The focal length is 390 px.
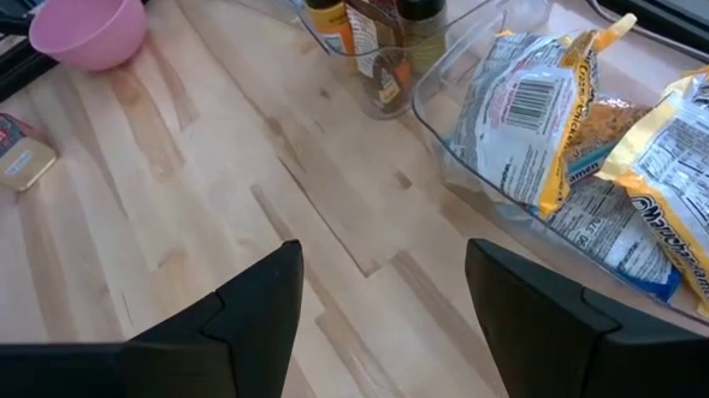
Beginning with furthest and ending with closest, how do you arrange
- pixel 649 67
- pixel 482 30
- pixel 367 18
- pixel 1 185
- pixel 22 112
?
pixel 22 112 → pixel 1 185 → pixel 649 67 → pixel 367 18 → pixel 482 30

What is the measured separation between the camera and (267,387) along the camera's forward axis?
0.246 feet

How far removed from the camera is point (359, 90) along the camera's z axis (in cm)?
42.8

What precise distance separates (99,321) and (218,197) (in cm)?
16.8

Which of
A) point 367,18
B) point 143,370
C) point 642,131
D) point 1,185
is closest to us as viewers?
point 143,370

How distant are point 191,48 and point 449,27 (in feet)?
1.209

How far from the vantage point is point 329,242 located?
364mm

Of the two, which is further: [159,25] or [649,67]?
[159,25]

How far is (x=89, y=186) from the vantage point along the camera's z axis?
0.470 metres

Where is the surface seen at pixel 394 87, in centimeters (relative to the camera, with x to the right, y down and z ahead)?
(3.8, -10.6, 37.1)

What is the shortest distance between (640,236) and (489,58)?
0.167 meters

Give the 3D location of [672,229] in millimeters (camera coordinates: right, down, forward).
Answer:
(189, 18, 229)

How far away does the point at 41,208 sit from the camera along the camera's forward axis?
0.475m

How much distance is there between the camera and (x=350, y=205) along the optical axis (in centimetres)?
37.4

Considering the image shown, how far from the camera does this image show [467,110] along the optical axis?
291 millimetres

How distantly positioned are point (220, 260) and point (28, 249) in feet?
0.842

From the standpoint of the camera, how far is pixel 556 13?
1.325 feet

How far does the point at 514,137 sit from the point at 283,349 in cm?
21.6

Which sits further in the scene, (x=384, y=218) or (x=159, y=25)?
(x=159, y=25)

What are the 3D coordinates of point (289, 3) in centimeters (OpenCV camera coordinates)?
(-8.6, -26.0, 51.4)

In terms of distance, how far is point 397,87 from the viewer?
0.371 metres

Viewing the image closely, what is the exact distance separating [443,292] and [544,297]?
0.837 feet
